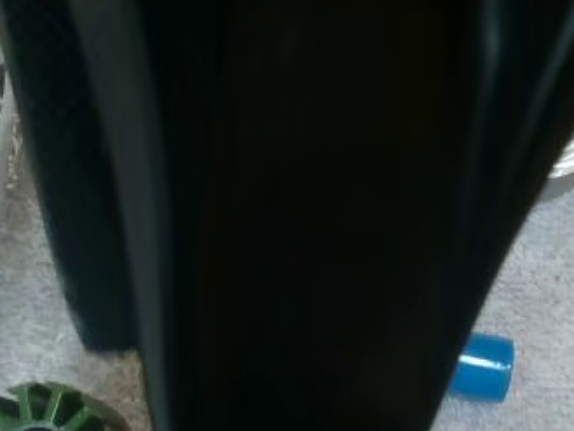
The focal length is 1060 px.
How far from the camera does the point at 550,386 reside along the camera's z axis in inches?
11.58

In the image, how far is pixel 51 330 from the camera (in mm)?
297

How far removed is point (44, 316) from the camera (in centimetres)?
29.7

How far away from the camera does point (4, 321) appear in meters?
0.297

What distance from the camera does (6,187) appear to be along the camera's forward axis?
0.307m

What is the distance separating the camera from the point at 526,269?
0.302 metres

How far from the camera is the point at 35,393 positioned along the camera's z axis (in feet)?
0.849
